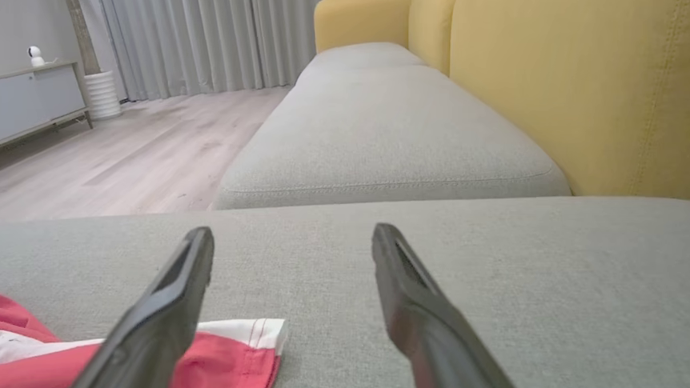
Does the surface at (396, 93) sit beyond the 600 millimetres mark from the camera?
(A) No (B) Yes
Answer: B
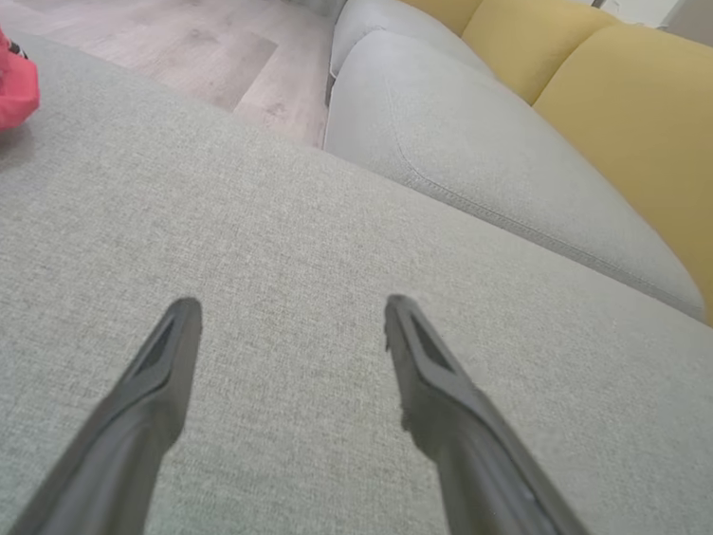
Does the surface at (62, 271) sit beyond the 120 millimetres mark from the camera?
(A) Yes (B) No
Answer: A
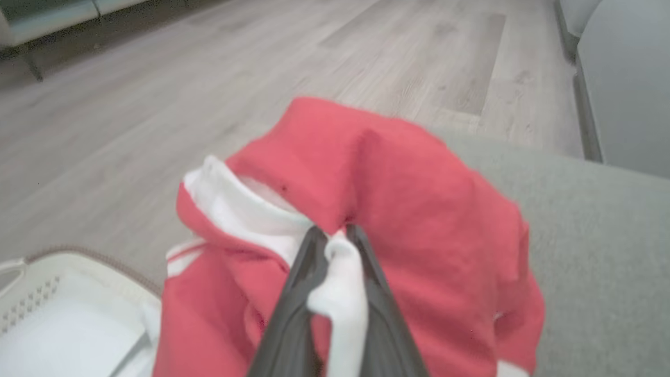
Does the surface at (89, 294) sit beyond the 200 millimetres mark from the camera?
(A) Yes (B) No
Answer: A
